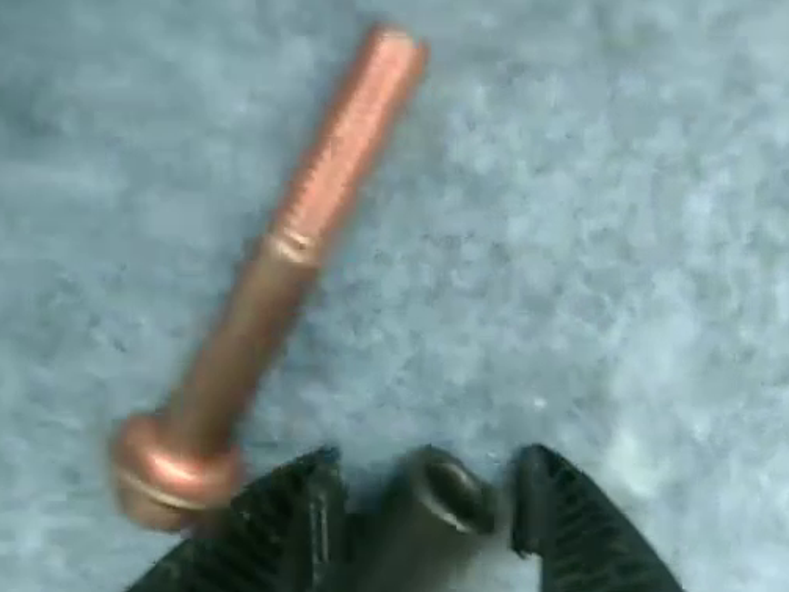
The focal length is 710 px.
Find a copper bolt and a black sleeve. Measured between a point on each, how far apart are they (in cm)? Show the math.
Copper bolt: pixel (272, 261), depth ≈ 9.1 cm
Black sleeve: pixel (399, 566), depth ≈ 10.8 cm
Offset across the image ≈ 4.8 cm
Depth offset = 10.8 − 9.1 = 1.7 cm
Total distance = √(offset across the image² + depth offset²) = √(4.8² + 1.7²) = 5.1 cm
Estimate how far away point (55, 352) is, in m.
0.104
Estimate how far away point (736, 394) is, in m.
0.113
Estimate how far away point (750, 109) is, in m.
0.093
